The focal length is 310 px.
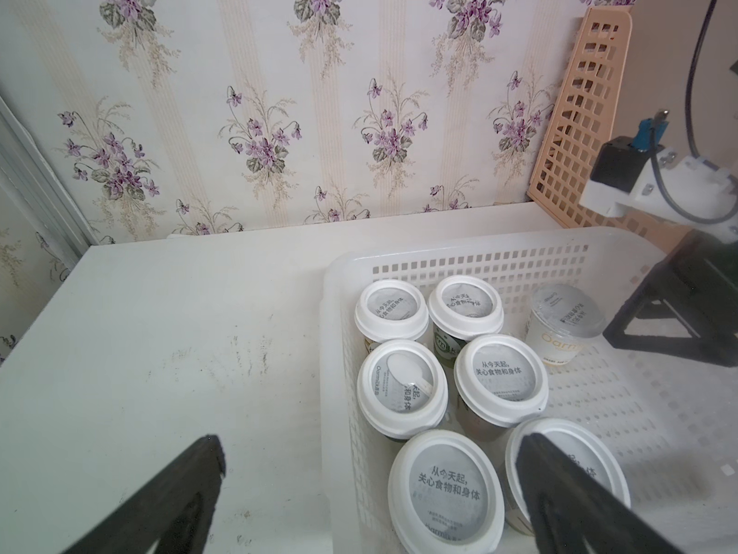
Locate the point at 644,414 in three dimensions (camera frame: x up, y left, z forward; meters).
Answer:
(-0.126, -0.270, 0.302)

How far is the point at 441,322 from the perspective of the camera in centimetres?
28.9

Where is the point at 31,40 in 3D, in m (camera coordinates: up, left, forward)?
(0.274, 0.419, 0.384)

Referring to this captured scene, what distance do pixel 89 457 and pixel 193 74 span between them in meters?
0.442

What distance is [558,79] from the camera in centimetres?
51.1

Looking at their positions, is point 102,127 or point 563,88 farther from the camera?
point 563,88

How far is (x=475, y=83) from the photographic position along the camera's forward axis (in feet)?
1.626

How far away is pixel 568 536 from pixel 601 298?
358mm

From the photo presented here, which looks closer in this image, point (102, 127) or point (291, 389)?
point (291, 389)

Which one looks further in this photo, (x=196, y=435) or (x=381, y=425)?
(x=196, y=435)

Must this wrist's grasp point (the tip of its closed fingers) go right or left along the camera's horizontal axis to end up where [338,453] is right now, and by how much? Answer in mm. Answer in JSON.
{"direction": "left", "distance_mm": 19}

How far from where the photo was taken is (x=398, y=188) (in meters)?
0.578

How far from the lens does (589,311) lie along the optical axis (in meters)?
0.315

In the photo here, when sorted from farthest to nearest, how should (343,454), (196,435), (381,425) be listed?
(196,435), (381,425), (343,454)

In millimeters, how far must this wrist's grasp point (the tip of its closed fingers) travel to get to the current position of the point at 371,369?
153

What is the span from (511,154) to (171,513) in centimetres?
64.9

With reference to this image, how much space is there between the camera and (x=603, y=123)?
1.446 ft

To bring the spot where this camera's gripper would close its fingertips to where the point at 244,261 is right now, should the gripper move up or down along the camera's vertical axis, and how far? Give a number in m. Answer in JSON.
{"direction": "up", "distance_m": 0.071}

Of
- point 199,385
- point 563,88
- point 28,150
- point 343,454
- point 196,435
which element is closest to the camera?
point 343,454

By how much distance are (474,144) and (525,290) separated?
310 millimetres

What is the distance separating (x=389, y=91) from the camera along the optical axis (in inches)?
19.02

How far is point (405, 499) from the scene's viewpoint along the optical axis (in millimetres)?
186

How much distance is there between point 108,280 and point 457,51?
60.8cm

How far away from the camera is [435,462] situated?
0.674 feet

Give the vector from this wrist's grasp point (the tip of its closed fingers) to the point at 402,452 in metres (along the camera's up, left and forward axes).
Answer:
(-0.060, -0.021, 0.111)

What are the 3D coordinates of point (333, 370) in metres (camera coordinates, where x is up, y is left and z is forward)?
(-0.064, 0.026, 0.229)

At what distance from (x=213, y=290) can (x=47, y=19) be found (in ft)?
1.179
